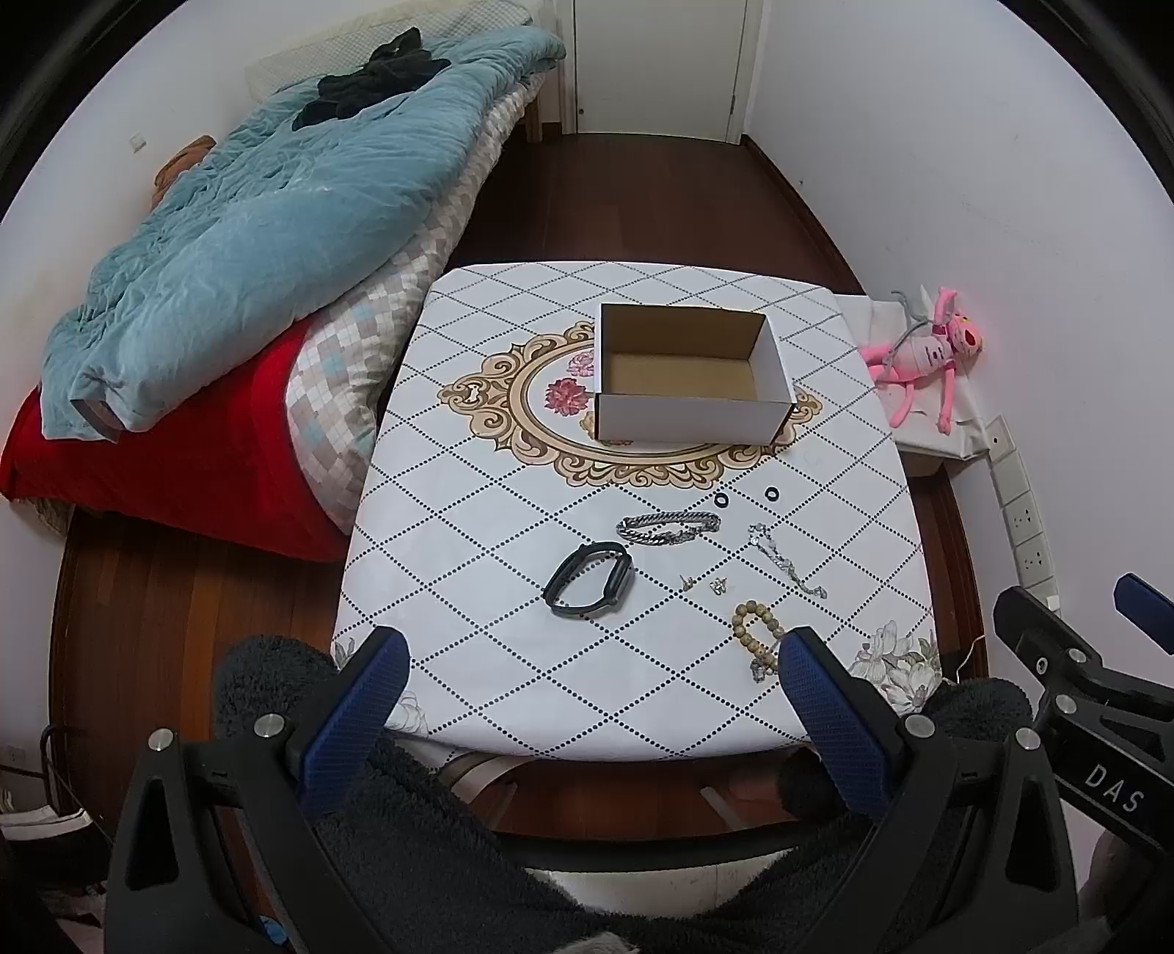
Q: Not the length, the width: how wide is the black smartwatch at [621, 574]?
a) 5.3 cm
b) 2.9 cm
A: a) 5.3 cm
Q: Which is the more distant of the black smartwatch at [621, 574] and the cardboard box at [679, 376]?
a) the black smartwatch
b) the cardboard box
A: b) the cardboard box
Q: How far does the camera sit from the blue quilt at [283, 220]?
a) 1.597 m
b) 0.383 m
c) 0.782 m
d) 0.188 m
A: b) 0.383 m
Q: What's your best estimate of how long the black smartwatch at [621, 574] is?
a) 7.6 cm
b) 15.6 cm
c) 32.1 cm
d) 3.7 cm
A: a) 7.6 cm
